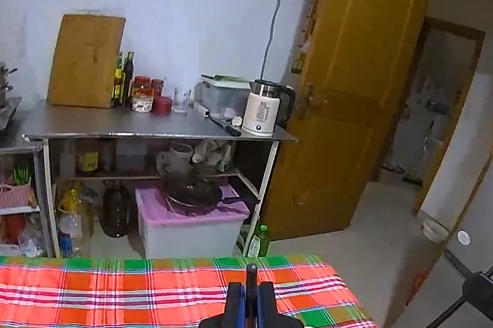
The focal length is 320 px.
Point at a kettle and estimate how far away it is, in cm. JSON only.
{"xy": [266, 95], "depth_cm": 130.4}
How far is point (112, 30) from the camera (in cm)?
116.5
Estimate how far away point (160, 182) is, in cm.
151.7
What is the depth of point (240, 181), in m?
1.794
